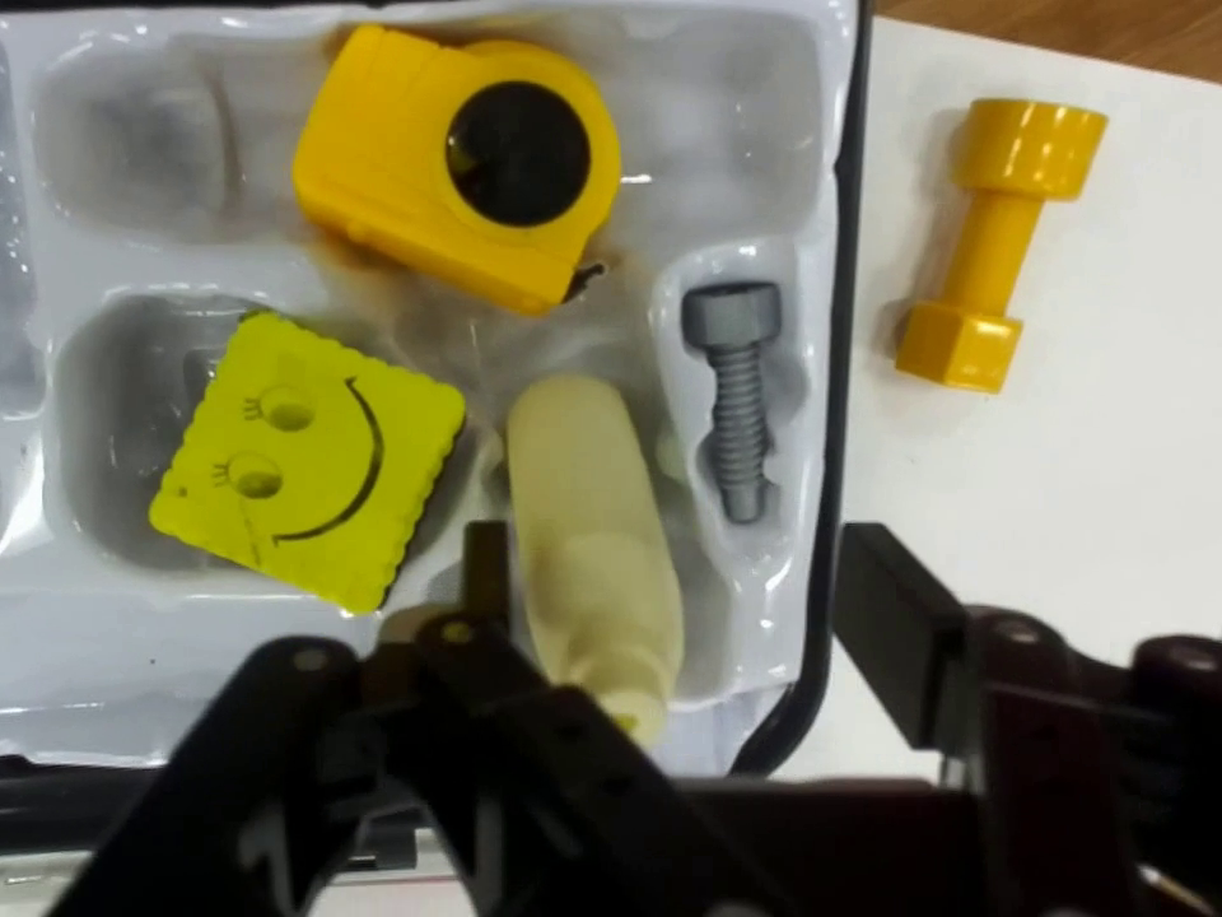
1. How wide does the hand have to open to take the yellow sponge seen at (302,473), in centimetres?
4.9
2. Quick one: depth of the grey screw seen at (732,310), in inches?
7.6
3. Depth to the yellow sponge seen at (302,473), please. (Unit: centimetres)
18.7
